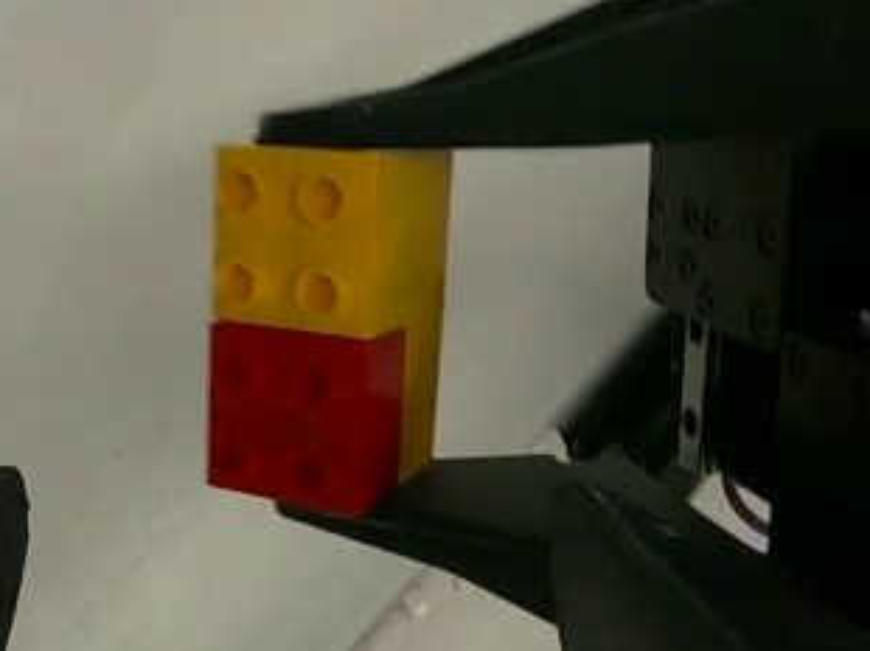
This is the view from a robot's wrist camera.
distance from camera to the yellow lego seen at (x=326, y=239) (inches): 7.4
measured distance the yellow lego seen at (x=326, y=239) to the red lego seen at (x=304, y=408) (inches): 1.2
the red lego seen at (x=304, y=408) width across (inches): 1.3
